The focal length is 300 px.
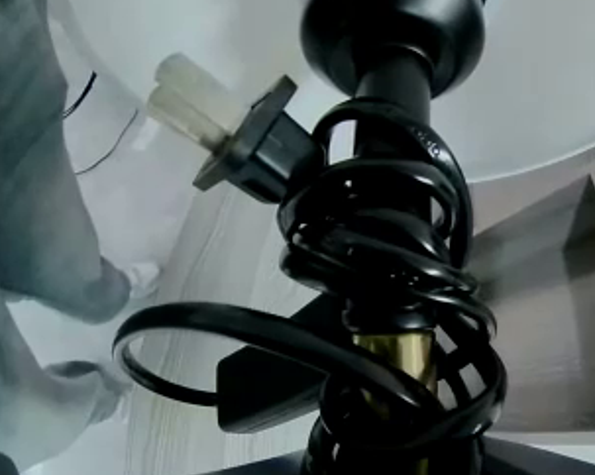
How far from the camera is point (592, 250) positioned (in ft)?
0.845

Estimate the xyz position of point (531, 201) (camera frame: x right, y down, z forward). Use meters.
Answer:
(0.256, -0.052, 0.267)

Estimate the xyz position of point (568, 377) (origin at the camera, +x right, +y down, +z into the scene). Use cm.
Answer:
(32.0, 17.3, 23.2)

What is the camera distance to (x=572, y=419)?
20.5 cm

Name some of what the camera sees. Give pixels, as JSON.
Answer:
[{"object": "black cord", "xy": [387, 271]}]

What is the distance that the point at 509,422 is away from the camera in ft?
0.947

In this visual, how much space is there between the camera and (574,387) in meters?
0.219

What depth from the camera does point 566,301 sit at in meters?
0.274

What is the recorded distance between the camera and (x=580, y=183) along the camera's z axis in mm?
212

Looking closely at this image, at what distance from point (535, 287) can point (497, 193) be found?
22.6cm

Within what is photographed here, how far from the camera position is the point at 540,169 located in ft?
1.293

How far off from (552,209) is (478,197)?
0.962ft

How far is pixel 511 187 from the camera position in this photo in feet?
1.477
